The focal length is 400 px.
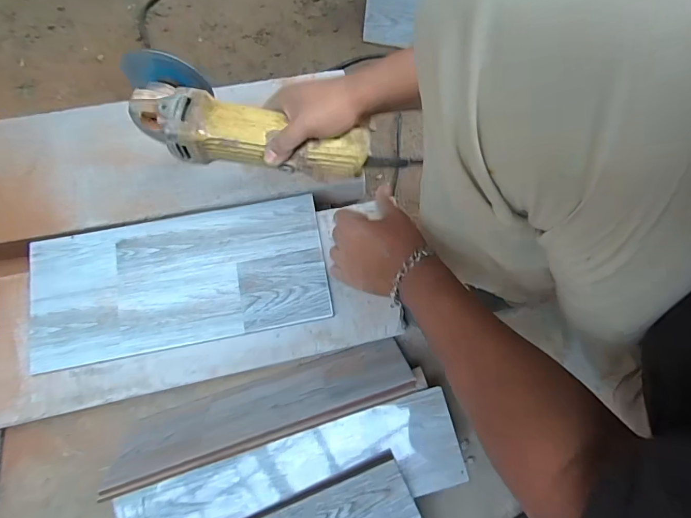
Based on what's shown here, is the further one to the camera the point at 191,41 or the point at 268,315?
the point at 191,41

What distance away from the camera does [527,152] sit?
20.9 centimetres

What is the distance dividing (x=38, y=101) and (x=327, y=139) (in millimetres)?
628

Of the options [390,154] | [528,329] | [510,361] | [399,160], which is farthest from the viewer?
[390,154]

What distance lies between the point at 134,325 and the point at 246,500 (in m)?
0.268

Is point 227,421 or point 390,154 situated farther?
point 390,154

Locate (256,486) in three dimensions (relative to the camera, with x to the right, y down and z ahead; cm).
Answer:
(-11.0, 28.3, 50.0)

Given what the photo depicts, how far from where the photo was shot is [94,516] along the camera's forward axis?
569mm

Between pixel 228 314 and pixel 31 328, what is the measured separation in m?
0.262

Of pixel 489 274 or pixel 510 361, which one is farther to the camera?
pixel 489 274

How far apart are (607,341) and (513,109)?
0.211 m

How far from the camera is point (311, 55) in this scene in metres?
0.730

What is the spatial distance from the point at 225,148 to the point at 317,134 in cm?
10.3

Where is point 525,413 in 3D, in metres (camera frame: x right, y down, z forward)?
(0.115, 0.099, 0.250)

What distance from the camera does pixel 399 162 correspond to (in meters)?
0.468

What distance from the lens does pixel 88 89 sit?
0.745 metres

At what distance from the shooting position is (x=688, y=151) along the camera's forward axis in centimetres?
18.3

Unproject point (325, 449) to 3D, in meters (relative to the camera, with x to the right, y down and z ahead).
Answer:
(-0.025, 0.241, 0.504)

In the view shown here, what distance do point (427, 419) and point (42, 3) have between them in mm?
1027

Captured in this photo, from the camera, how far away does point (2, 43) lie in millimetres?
764

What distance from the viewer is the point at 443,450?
503 mm

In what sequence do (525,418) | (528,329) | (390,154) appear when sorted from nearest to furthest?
(525,418) < (528,329) < (390,154)

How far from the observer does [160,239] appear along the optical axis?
0.568 metres
